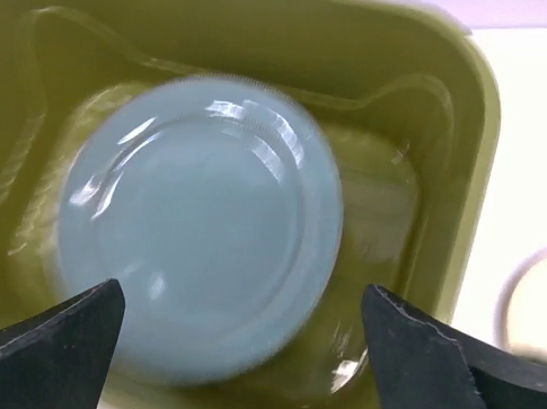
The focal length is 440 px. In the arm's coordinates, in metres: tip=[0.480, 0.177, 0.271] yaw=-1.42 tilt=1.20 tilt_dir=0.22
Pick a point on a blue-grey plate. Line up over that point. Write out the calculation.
Blue-grey plate: pixel (203, 196)
Where the gripper would land: (290, 337)
Offset right in the image ≈ -0.064 m
Offset up in the image ≈ 0.105 m
Image right, in the arm's axes = (cos(yaw), sin(yaw)) = (cos(-1.42), sin(-1.42)) = (0.150, -0.989)
Image up, in the arm's axes = (-sin(yaw), cos(yaw)) = (0.989, 0.150)
Move = offset right × image right + offset up × image up = -0.064 × (0.150, -0.989) + 0.105 × (0.989, 0.150) = (0.094, 0.079) m
Target = tip + move = (0.480, 0.177) + (0.094, 0.079) = (0.574, 0.256) m
Length of the move = √(0.094² + 0.079²) = 0.123 m
Lined up before the move (within 0.02 m)? 0.123 ≥ 0.02, so no
